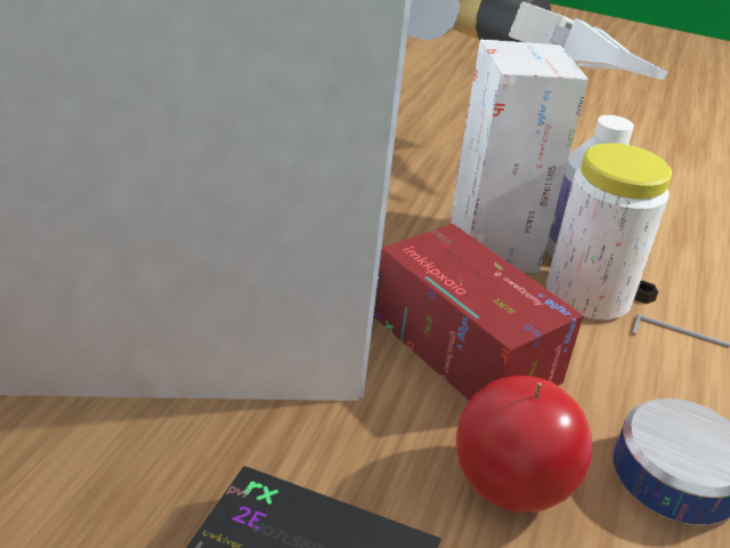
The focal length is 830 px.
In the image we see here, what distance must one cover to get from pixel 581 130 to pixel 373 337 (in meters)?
0.50

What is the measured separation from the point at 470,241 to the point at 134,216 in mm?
267

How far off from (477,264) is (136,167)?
0.866 ft

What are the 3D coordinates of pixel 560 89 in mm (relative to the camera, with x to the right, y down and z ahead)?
(150, -141, 630)

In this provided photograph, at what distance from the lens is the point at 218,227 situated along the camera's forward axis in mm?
491

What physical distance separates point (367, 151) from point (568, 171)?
0.30m

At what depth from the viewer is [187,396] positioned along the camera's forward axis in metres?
0.57

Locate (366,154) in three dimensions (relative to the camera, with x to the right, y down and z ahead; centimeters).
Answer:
(0.1, -6.8, 47.0)

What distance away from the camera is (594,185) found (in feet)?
2.04

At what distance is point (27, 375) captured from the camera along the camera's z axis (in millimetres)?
546

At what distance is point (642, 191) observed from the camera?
60.9 cm

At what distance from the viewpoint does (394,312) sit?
0.63m

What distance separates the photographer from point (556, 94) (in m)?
0.63

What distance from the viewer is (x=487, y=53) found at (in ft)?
2.15

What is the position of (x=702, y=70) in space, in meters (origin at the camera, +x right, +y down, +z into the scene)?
(0.509, -0.307, 1.230)

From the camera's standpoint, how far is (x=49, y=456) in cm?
51.6

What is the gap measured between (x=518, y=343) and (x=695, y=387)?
0.575 feet
